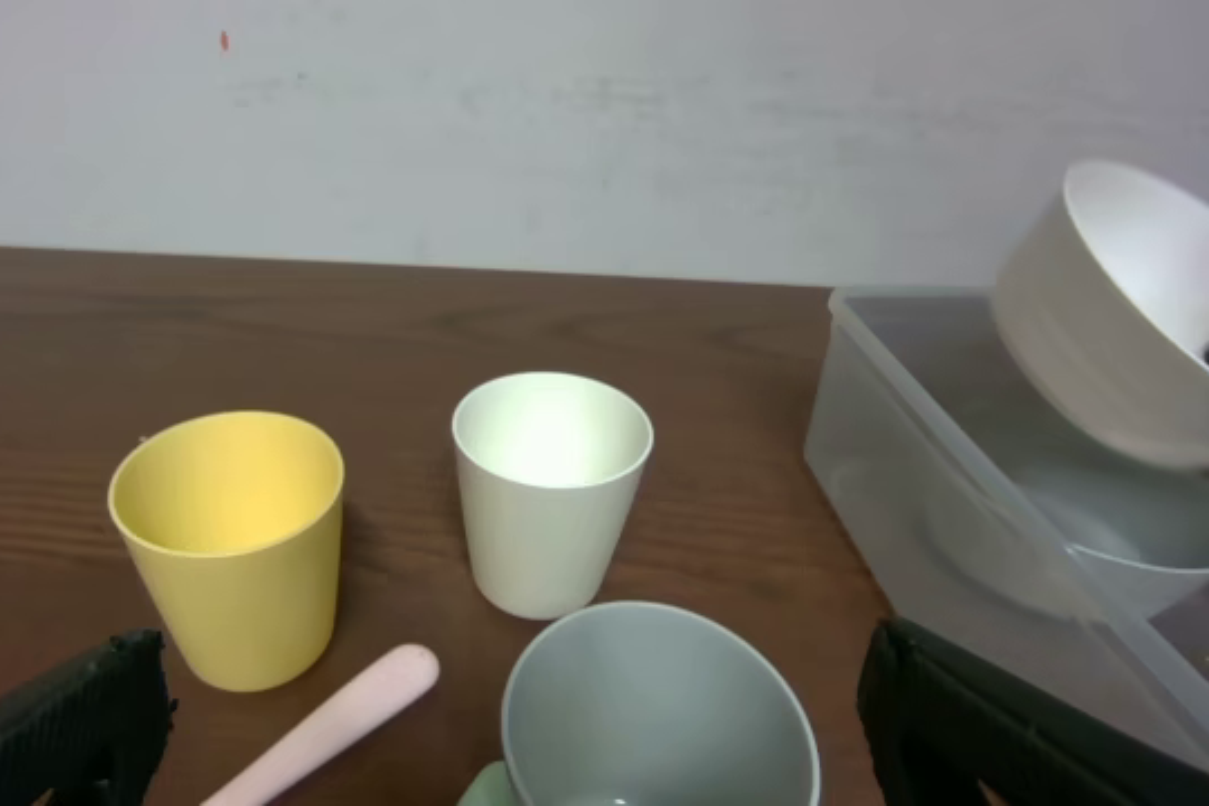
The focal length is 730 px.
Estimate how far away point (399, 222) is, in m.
0.58
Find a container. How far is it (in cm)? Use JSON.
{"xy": [1035, 538], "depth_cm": 22.1}
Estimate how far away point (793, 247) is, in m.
0.58
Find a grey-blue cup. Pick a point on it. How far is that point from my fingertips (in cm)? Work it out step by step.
Where the fingertips would meet: pixel (492, 662), depth ≈ 9.5 cm
Grey-blue cup: pixel (652, 715), depth ≈ 21.9 cm
Ahead = object depth − fingertip depth = 21.9 − 9.5 = 12.4 cm
Right of the fingertips ≈ 4.7 cm
Down from the fingertips ≈ 6.0 cm
Total distance = √(ahead² + right² + down²) = √(12.4² + 4.7² + 6.0²) = 14.6 cm
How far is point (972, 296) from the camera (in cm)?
36.3
